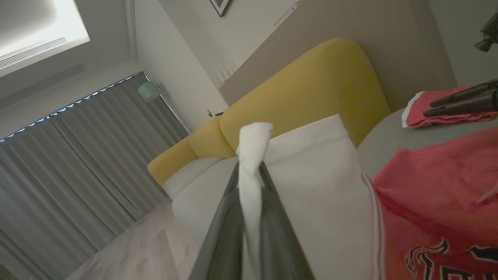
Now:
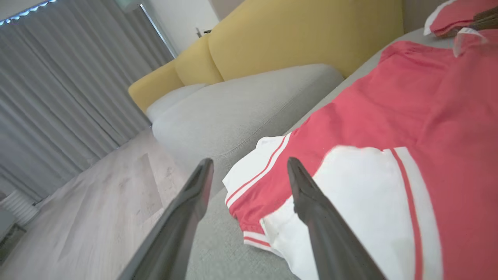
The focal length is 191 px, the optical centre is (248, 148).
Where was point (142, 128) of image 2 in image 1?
[158, 201]
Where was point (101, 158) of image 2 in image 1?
[117, 235]
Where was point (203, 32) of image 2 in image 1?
[214, 114]
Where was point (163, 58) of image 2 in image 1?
[178, 134]
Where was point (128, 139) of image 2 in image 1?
[144, 213]
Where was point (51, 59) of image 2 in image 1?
[81, 145]
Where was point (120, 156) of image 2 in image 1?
[137, 233]
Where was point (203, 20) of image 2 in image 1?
[213, 104]
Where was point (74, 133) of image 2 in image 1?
[93, 212]
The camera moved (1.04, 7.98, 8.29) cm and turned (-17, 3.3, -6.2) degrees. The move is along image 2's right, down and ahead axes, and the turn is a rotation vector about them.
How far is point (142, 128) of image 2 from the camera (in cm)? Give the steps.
In image 1: (158, 201)
Lens distortion: small
Without the rotation = (158, 201) rotated by (17, -3.3, 6.2) degrees = (145, 133)
Shift in y = 133 − 128 = 5 px, too small to triangulate
Estimated depth ≈ 313.0 cm
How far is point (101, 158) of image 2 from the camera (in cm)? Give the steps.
In image 1: (117, 235)
Lens distortion: small
Without the rotation = (117, 235) rotated by (17, -3.3, 6.2) degrees = (105, 161)
Shift in x = 105 − 101 = 4 px, too small to triangulate
Estimated depth ≈ 289.2 cm
